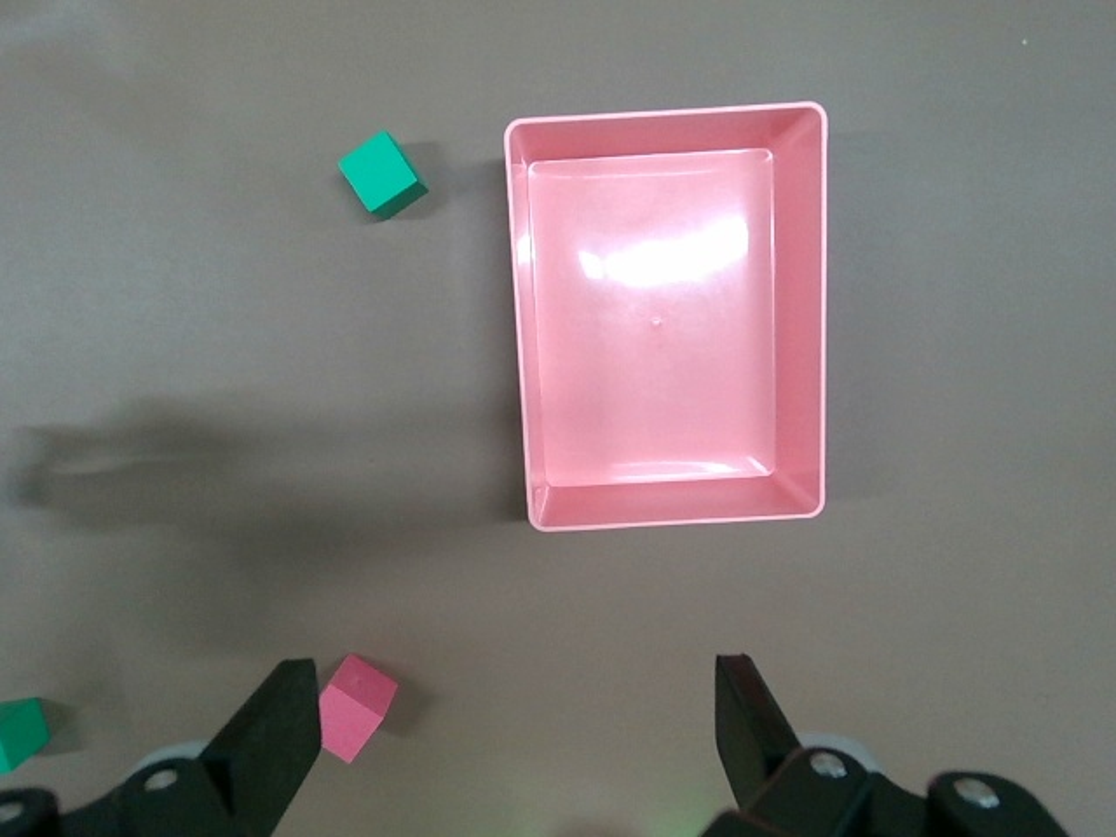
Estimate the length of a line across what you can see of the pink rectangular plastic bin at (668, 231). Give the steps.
Actual span ≈ 32.6 cm
Edge pixels: (664, 112), (687, 521)
Span in pixels = √((687 - 664)² + (521 - 112)²) = 410 px
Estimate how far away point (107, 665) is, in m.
0.685
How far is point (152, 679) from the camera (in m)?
0.687
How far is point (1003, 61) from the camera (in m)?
0.575
